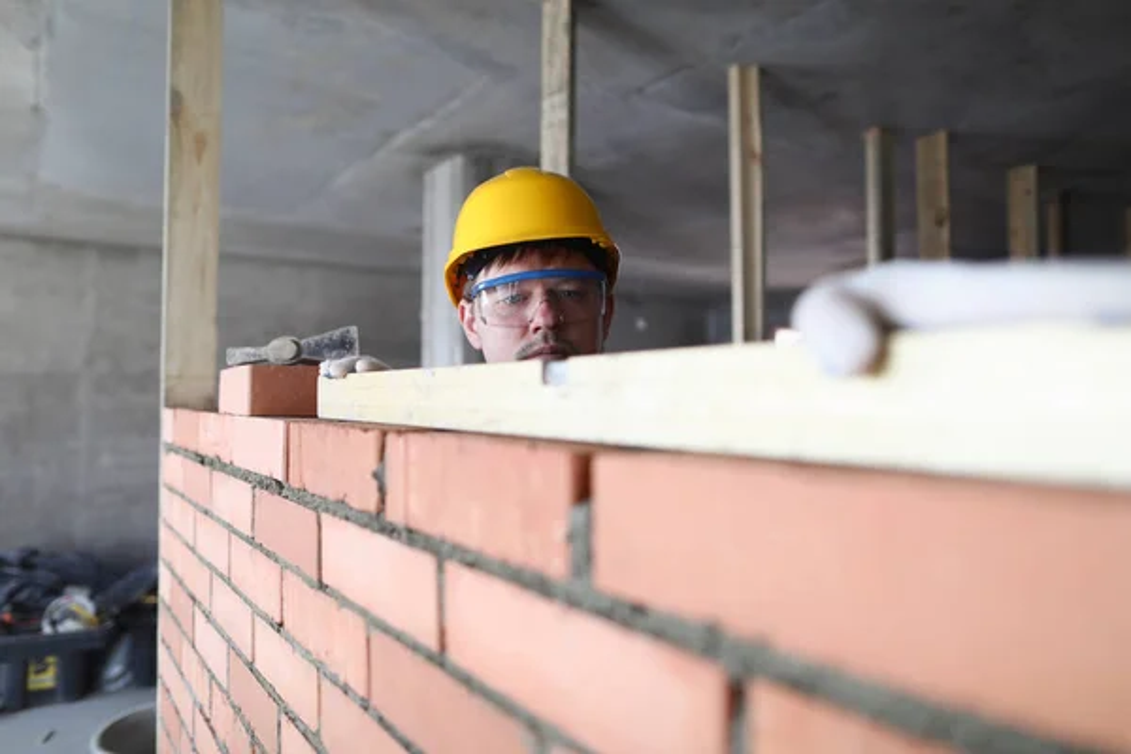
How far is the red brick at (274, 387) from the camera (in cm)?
148.9
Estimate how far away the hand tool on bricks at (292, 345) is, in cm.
172.0
